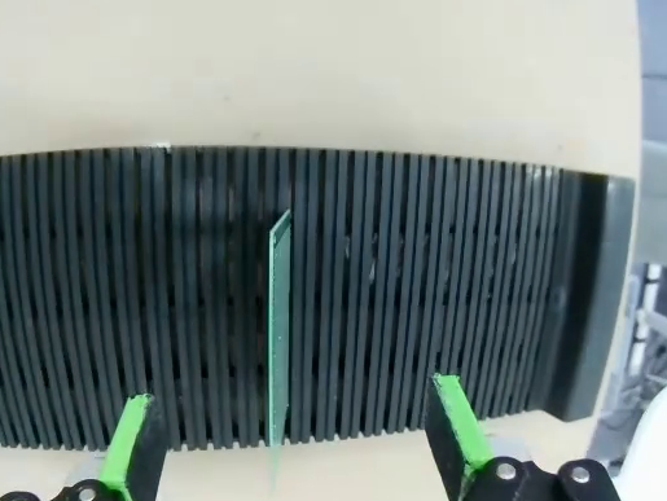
<question>Has the spot at pixel (602, 367) got more than 13 centimetres of space between it and the camera?</question>
<answer>yes</answer>
<question>Has the spot at pixel (387, 268) got more than 20 centimetres of space between it and the camera?</question>
<answer>yes</answer>
<question>Has the spot at pixel (292, 104) got more than 40 centimetres of space between it and the camera?</question>
<answer>no</answer>
<question>Has the spot at pixel (557, 335) got more than 40 centimetres of space between it and the camera?</question>
<answer>no</answer>
